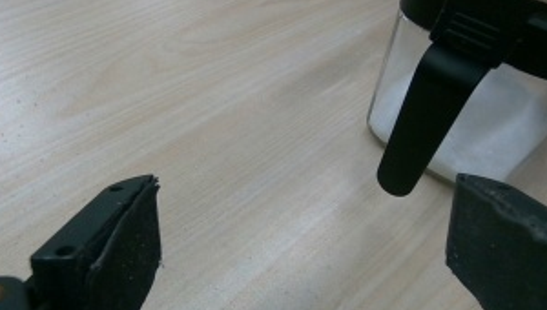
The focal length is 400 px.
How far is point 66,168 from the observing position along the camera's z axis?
0.593ft

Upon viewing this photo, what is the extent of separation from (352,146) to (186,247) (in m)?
0.10

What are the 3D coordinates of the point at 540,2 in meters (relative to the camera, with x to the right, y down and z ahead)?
(0.075, -0.043, 0.111)

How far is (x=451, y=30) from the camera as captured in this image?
125 millimetres

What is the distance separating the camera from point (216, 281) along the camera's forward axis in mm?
151

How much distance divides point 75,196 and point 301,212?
0.10 metres

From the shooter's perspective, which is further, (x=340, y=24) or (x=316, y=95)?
(x=340, y=24)

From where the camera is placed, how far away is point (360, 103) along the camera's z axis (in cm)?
22.1

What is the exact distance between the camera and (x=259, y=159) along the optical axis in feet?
0.63

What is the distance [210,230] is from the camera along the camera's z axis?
16.5cm

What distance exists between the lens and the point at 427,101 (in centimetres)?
13.2

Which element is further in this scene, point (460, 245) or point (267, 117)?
point (267, 117)

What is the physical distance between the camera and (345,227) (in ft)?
0.55

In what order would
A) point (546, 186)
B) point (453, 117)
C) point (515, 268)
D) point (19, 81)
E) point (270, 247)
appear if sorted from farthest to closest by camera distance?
1. point (19, 81)
2. point (546, 186)
3. point (270, 247)
4. point (453, 117)
5. point (515, 268)

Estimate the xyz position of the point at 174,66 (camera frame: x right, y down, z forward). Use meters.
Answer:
(-0.059, -0.052, 0.234)

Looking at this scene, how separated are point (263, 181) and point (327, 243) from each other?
0.04 m

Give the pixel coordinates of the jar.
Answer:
(489, 86)

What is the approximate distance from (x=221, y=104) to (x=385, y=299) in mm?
127
